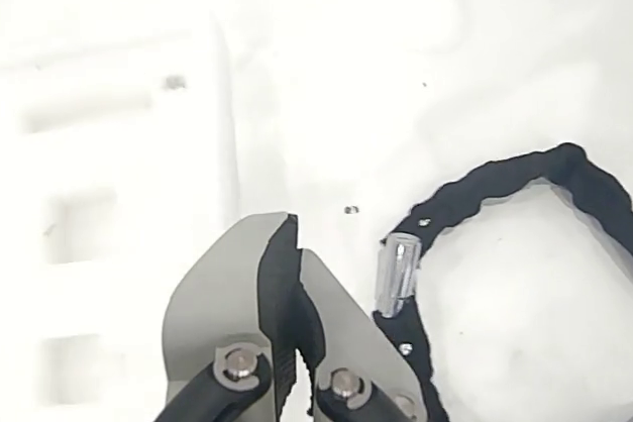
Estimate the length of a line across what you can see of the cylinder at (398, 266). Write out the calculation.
True size ≈ 4.8 cm
Opposite edges: (394, 316), (401, 232)
Apparent size = √((401 − 394)² + (316 − 232)²) = 84 px
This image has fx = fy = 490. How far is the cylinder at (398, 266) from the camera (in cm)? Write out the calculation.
Depth = focal length × true size / apparent size = 490 × 4.8 / 84 = 28.0 cm
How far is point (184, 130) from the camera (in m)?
0.32
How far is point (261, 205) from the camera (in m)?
0.33
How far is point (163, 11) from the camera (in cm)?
37.6
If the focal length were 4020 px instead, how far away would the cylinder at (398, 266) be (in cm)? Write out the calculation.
Depth = focal length × true size / apparent size = 4020 × 4.8 / 84 = 229.7 cm
